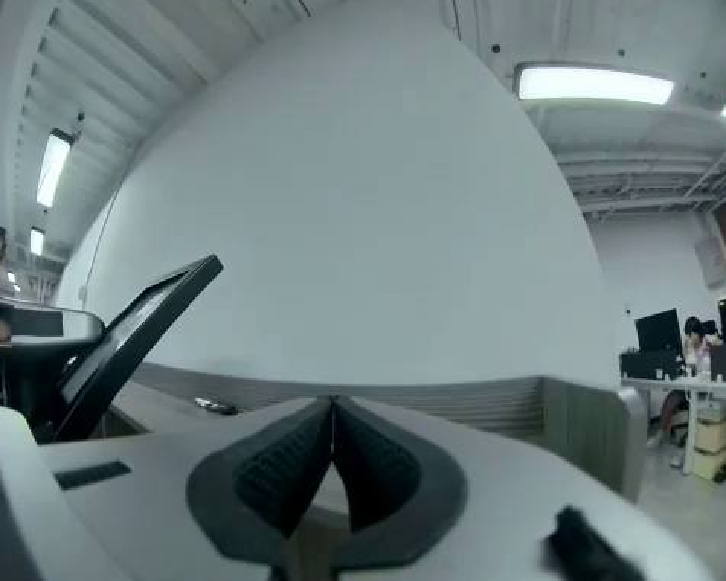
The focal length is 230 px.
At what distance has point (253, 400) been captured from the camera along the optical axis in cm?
25.6

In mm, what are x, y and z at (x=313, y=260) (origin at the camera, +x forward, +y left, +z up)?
(298, 65, 41)

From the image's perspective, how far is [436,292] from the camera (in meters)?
0.241

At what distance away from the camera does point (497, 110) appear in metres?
0.273

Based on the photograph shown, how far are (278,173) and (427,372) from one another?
39.9 cm

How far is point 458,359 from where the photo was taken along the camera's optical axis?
0.218 m

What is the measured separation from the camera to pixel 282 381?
262 millimetres

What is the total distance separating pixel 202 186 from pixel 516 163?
0.645 m

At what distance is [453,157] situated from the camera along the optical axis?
0.275 meters

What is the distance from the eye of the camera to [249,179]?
399 millimetres

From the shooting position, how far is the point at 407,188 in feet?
0.931

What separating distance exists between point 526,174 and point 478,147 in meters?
0.074

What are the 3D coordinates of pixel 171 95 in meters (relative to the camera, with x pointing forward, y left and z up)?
(0.916, 1.221, 1.305)

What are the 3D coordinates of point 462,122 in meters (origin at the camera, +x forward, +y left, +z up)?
(0.285, -0.153, 0.244)

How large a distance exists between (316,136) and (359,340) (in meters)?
0.368

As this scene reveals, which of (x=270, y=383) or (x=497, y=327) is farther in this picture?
(x=270, y=383)

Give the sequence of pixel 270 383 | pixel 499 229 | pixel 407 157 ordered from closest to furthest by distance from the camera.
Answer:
pixel 499 229 → pixel 270 383 → pixel 407 157

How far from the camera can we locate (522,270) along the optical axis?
220 millimetres

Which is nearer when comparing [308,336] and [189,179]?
[308,336]

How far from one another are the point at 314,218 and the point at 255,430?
294mm

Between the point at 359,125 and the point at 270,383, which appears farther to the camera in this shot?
the point at 359,125

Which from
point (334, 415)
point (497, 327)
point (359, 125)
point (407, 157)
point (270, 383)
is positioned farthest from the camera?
point (359, 125)

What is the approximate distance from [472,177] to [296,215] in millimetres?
250
